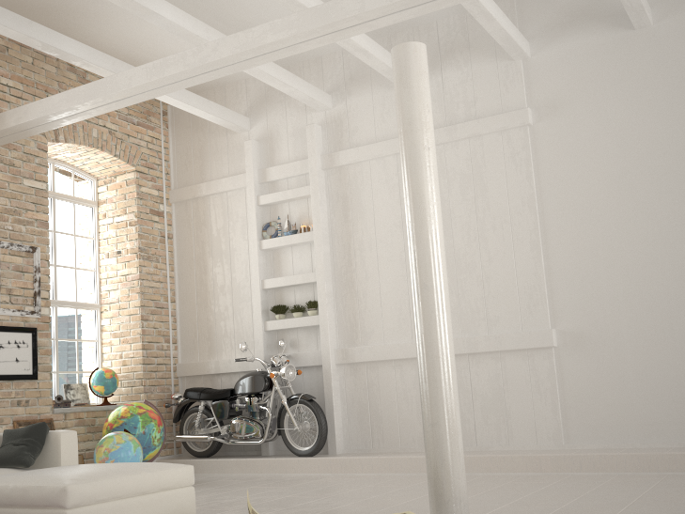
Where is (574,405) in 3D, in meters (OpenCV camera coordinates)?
(2.20, 1.42, 8.20)

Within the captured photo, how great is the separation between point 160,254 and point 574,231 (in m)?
4.96

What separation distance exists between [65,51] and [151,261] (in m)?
3.27

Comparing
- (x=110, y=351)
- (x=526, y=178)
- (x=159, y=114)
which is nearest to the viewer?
(x=526, y=178)

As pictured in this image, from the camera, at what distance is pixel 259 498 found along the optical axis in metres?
6.91

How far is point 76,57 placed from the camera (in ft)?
25.4

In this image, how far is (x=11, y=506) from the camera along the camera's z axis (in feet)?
15.1

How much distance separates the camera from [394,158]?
9.35 meters

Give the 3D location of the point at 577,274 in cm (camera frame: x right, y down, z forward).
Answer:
(226, 17, 833)

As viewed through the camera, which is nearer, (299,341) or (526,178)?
(526,178)

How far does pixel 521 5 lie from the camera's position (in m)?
8.90

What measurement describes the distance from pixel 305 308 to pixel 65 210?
3.18 metres

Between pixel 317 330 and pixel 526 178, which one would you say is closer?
pixel 526 178

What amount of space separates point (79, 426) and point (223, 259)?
2.70 m

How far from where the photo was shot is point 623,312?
26.6ft

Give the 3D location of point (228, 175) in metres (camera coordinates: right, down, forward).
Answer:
(-1.42, -1.02, 10.38)

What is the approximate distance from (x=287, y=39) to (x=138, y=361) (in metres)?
4.93

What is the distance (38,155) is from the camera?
28.8 ft

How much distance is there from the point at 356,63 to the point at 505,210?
2502 millimetres

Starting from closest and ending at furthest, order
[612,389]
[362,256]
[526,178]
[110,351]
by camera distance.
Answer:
[612,389]
[526,178]
[362,256]
[110,351]

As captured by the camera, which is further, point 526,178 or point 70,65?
point 70,65

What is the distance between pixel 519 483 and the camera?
709cm

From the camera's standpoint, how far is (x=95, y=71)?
26.6 ft
